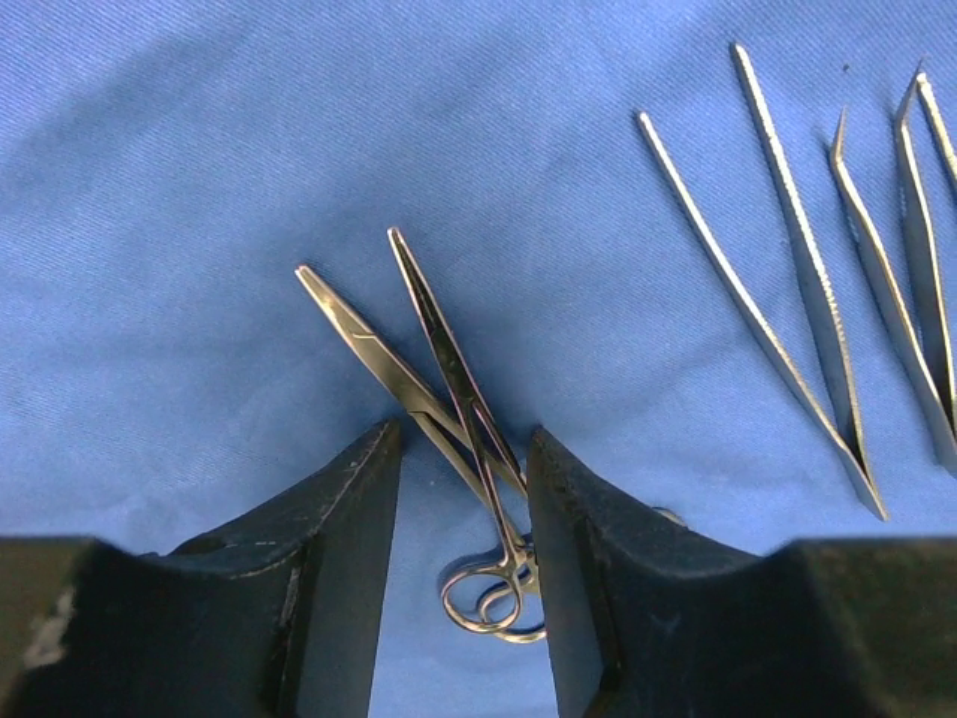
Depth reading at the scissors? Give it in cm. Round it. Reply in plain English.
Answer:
14 cm or so.
